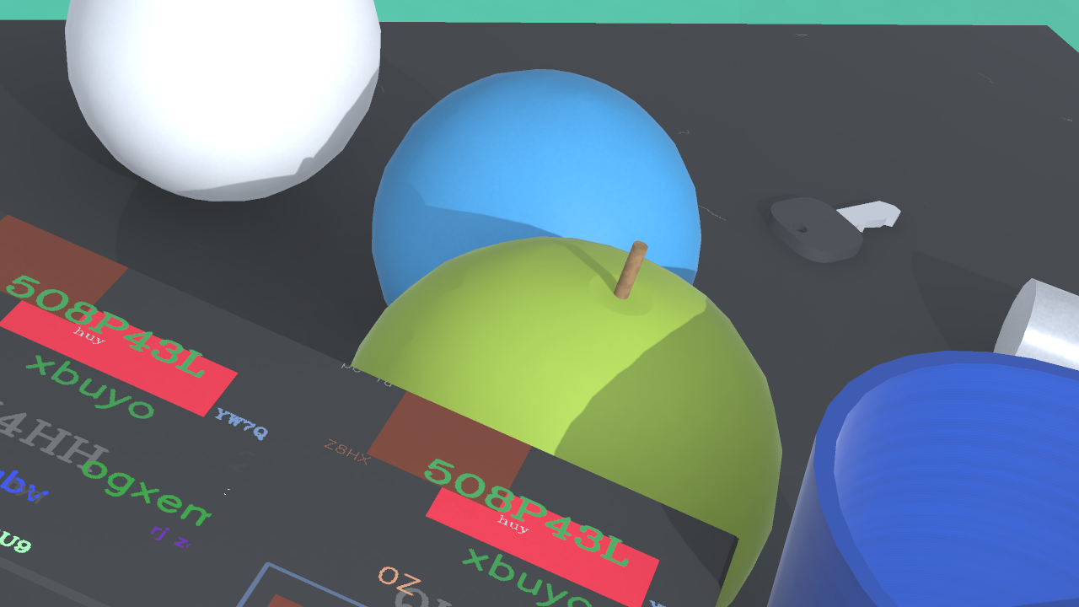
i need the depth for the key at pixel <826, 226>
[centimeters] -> About 53.4 cm
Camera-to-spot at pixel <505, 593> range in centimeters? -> About 28.4 cm
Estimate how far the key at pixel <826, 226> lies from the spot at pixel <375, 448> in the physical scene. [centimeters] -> About 25.6 cm
